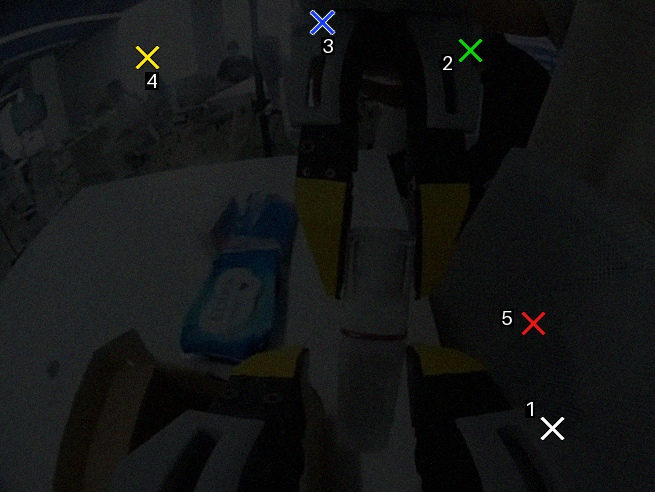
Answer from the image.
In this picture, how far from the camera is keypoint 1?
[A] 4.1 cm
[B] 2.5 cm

A

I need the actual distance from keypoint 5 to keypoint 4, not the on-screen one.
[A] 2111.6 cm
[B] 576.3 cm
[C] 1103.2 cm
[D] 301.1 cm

B

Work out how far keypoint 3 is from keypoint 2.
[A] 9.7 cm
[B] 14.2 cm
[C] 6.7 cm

C

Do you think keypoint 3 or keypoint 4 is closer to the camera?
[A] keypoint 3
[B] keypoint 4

A

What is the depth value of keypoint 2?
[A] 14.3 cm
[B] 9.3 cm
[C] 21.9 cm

B

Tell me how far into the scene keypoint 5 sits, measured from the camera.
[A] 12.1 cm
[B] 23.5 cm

B

